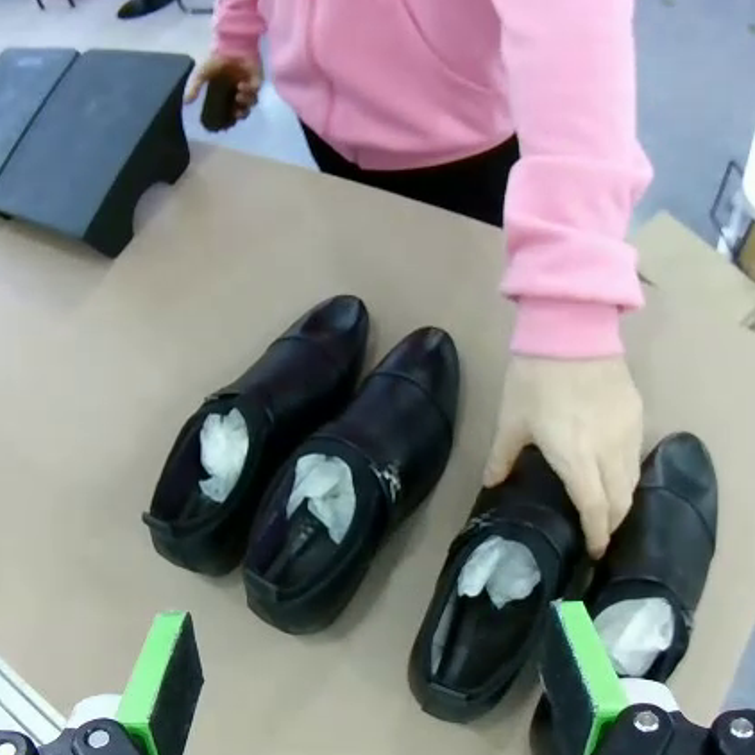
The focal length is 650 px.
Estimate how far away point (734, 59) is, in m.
2.012
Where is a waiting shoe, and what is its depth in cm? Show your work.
Position in the image: (517, 550)
Endpoints: (433, 715), (556, 474)
Size in the image = sqrt((556 - 433)^2 + (715 - 474)^2) = 271 px
Physical size ≈ 17.0 cm
Depth = focal length * physical size / size in the image = 650 * 17.0 / 271 = 40.8 cm
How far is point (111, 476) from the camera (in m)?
0.564
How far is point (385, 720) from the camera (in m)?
0.445
